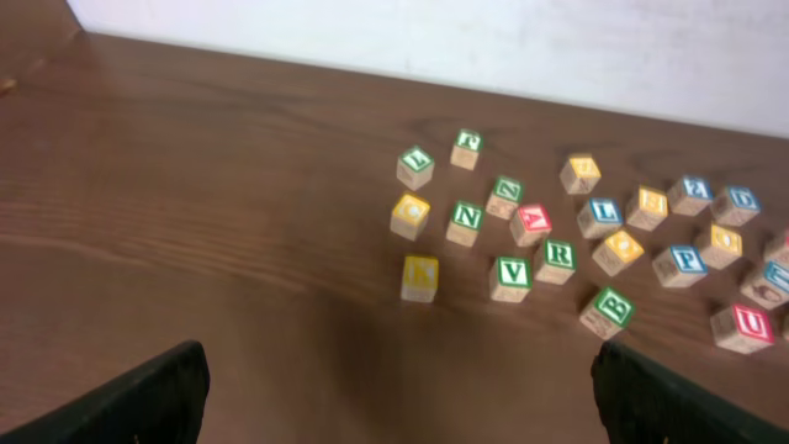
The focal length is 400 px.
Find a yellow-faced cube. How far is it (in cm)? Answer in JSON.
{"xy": [412, 209], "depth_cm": 40.3}
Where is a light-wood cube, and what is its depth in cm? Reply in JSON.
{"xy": [741, 322], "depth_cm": 35.8}
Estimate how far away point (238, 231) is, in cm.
40.8
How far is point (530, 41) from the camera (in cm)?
51.8
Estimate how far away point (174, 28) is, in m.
0.578
